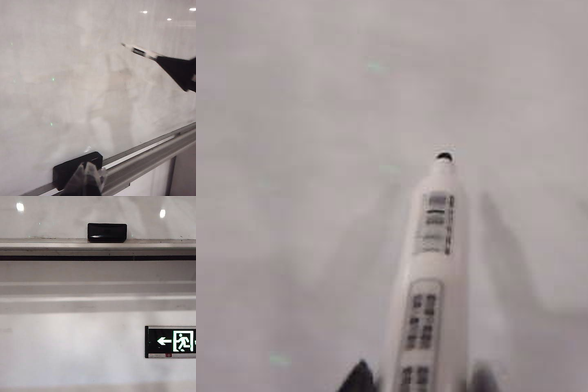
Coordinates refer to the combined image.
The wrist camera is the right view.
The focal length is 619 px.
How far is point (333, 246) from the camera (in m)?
0.248
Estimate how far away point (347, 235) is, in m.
0.245
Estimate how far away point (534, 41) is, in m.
0.212
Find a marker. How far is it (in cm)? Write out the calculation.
Position in the image: (424, 321)
Opposite edges: (391, 310), (466, 317)
Span in pixels = √((466 − 391)² + (317 − 310)²) = 75 px
Physical span ≈ 1.4 cm
Distance from the camera = focal length × physical span ÷ span in pixels = 619 × 1.4 ÷ 75 = 11.6 cm
